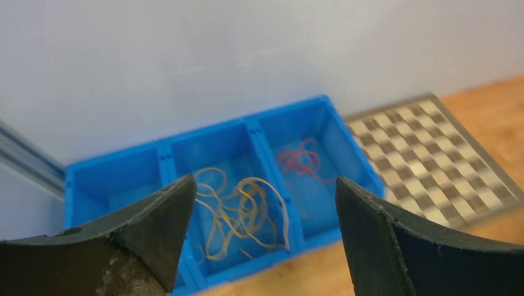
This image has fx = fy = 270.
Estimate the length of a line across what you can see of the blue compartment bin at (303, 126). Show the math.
Physical size ≈ 14.9 cm
Edges: (278, 185), (360, 148)
Size in the image = √((360 − 278)² + (185 − 148)²) = 90 px
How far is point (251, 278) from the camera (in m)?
0.436
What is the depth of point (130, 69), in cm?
33.1
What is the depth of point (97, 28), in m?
0.281
